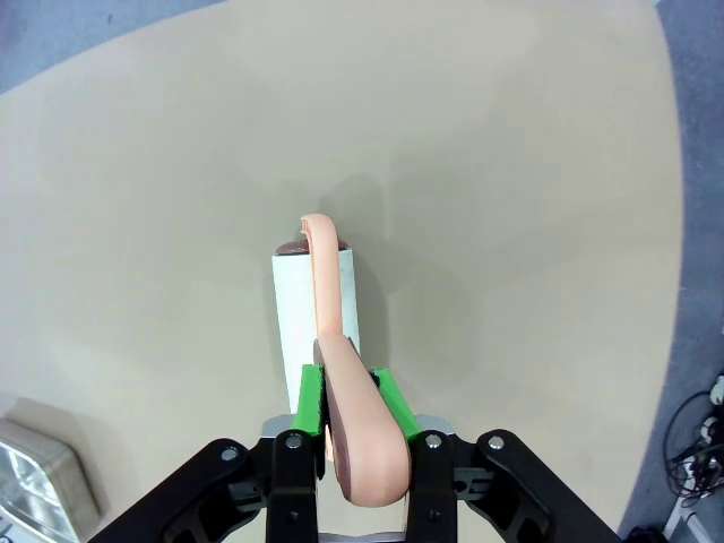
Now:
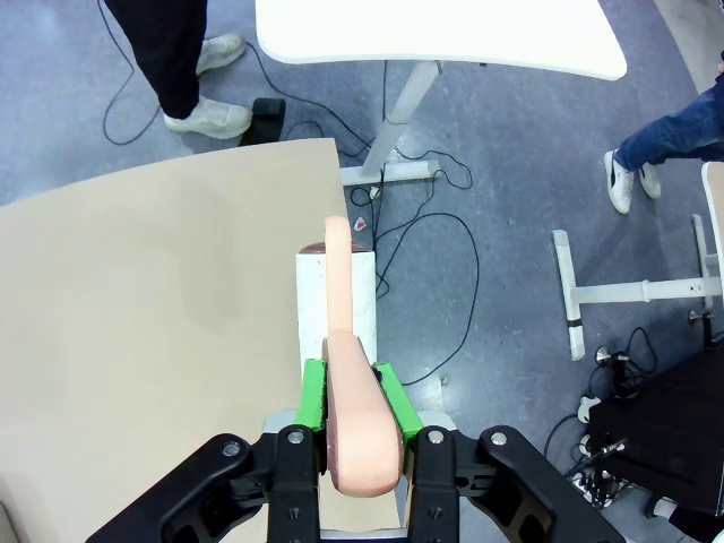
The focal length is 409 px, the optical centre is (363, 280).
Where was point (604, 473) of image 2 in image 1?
[712, 462]
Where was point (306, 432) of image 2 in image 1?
on the gripper
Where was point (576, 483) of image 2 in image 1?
[686, 466]
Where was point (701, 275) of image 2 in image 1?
out of view
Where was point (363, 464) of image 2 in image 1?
moved
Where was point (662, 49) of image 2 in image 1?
out of view
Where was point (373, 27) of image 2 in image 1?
out of view
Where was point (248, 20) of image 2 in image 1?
out of view
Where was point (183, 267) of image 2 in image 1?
[421, 139]
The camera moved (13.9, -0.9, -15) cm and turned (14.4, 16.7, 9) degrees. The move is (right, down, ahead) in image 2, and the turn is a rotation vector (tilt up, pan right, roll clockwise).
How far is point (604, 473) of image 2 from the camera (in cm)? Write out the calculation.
In image 1: (712, 462)
Lens distortion: too large to triangulate
Estimated depth ≈ 138.5 cm
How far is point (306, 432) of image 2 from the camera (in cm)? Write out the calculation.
In image 1: it moves with the camera, so can't triangulate
Estimated depth ≈ 10.7 cm
